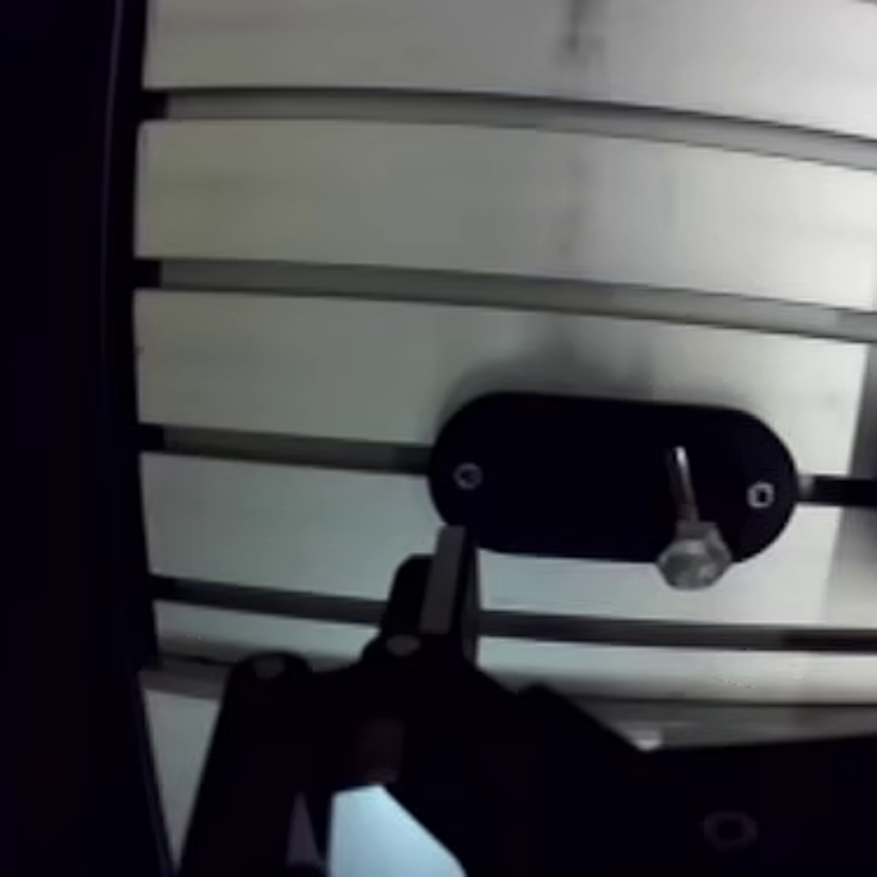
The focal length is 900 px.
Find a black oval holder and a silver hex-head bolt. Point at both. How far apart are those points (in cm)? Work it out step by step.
Black oval holder: pixel (560, 479), depth ≈ 23.8 cm
Silver hex-head bolt: pixel (689, 518), depth ≈ 21.7 cm
Gap in the image plane ≈ 3.2 cm
Depth gap = 23.8 − 21.7 = 2.1 cm
Straight-line distance = √(gap in the image plane² + depth gap²) = √(3.2² + 2.1²) = 3.8 cm
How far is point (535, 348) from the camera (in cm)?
24.6
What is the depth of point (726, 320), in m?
0.251
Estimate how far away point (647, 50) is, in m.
0.224
